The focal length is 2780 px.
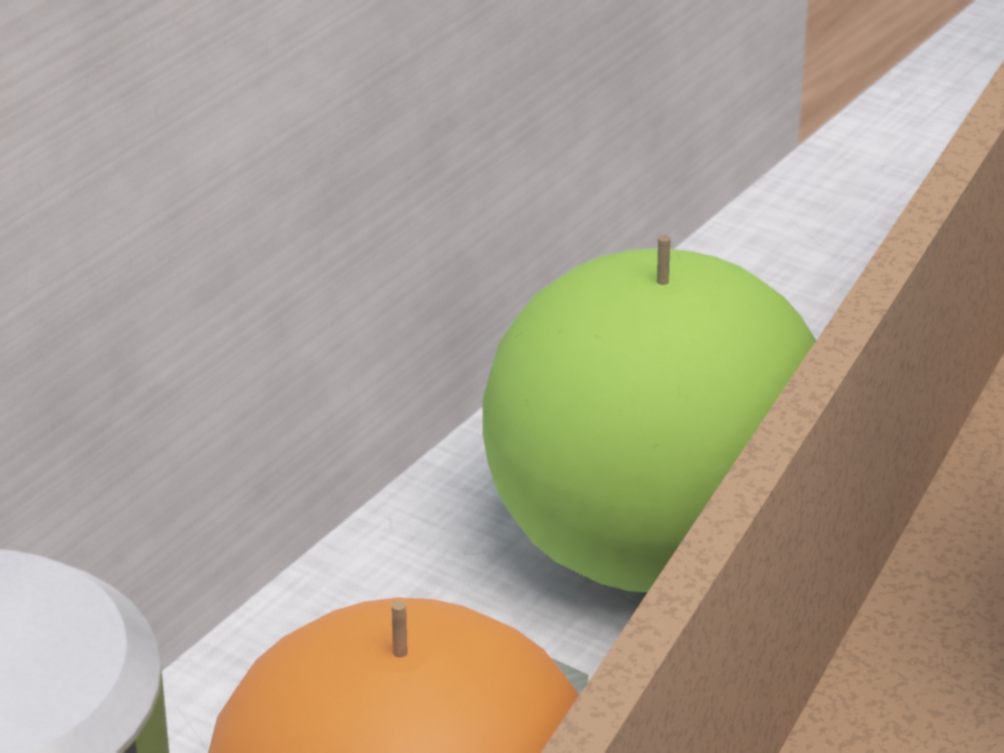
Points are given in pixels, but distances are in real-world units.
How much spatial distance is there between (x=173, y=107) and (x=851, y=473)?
1.155ft

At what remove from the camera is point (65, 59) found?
0.781m

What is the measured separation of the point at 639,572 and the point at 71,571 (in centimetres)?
20.4

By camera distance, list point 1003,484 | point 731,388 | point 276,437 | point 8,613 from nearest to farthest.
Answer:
point 8,613 < point 731,388 < point 1003,484 < point 276,437

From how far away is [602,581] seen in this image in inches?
22.29

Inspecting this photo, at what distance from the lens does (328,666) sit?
46.2 centimetres

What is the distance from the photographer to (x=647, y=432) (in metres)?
0.538

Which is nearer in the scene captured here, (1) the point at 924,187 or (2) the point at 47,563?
(2) the point at 47,563

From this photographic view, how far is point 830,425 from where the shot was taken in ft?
1.676

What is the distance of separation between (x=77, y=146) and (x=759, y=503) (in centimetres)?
37.0

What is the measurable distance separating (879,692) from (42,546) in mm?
366

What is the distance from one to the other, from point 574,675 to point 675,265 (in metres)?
0.085

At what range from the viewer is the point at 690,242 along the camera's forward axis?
69.6cm

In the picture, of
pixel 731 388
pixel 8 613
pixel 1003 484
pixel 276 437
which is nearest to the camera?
pixel 8 613

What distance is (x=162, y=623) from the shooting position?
0.913 meters

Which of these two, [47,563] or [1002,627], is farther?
[1002,627]

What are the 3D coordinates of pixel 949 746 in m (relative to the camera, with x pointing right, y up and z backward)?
(0.086, -0.071, -0.535)

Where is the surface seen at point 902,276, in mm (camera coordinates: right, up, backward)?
(78, 20, -541)

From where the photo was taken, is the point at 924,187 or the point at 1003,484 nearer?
the point at 924,187

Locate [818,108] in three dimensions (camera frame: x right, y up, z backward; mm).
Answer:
(258, 219, -2271)

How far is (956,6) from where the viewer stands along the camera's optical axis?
2.424m

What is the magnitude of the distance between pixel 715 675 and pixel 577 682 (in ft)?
0.222

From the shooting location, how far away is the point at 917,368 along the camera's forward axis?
56.7 centimetres
